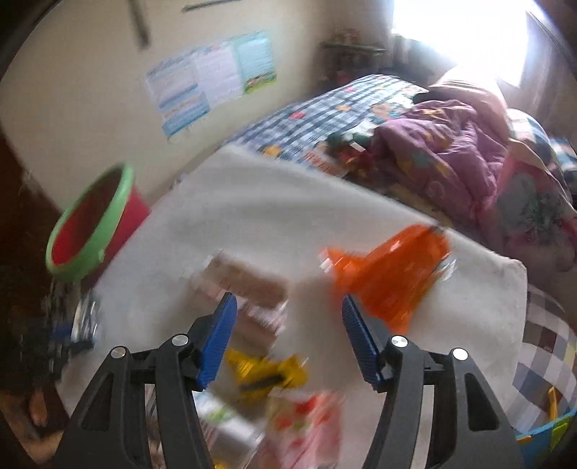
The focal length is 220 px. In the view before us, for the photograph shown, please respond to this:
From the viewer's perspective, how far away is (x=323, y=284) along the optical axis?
21.0cm

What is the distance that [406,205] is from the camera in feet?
2.24

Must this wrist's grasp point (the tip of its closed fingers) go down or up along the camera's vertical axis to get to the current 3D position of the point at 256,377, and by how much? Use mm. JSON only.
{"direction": "down", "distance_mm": 61}

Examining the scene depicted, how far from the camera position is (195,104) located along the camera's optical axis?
135.9cm

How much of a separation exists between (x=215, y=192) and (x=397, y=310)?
10.47 inches

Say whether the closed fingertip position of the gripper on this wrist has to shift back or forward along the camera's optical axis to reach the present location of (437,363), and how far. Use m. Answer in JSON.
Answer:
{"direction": "back", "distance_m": 0.066}

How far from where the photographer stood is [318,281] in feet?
0.70

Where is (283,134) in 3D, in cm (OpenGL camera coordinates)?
(-2.4, 50.6, -94.4)

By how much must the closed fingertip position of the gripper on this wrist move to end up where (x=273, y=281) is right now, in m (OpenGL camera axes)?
(-0.014, 0.004, -0.056)

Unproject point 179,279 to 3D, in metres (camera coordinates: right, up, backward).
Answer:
(-0.125, -0.041, -0.229)

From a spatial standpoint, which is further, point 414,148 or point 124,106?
point 124,106

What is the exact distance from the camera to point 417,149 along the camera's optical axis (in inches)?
23.28

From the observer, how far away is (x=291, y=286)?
21.3 cm

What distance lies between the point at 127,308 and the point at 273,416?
0.21 metres

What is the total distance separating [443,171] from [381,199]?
54.0 centimetres

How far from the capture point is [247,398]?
0.14 metres

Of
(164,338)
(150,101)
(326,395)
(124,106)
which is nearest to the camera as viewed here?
(326,395)

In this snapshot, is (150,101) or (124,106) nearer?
(124,106)

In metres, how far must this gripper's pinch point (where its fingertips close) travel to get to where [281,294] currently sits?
0.06

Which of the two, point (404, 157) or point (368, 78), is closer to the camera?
point (404, 157)

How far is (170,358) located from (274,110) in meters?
2.38

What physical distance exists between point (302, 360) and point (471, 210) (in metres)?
0.77

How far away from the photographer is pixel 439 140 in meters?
0.63

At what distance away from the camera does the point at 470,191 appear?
57.0cm

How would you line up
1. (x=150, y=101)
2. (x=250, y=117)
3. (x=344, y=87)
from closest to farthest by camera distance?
1. (x=150, y=101)
2. (x=344, y=87)
3. (x=250, y=117)

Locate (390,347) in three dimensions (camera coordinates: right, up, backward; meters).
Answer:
(0.037, -0.038, -0.069)

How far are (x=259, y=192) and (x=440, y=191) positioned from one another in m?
0.64
